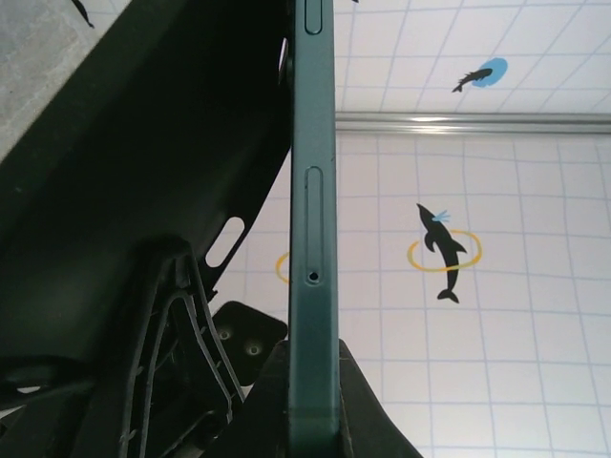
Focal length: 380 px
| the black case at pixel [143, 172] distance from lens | 8 centimetres |
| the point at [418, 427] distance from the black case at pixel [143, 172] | 66 centimetres |
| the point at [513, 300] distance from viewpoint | 65 centimetres |
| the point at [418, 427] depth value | 60 centimetres |
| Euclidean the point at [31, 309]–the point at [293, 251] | 5 centimetres |
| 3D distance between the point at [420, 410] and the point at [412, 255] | 26 centimetres |
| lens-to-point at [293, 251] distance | 7 centimetres |
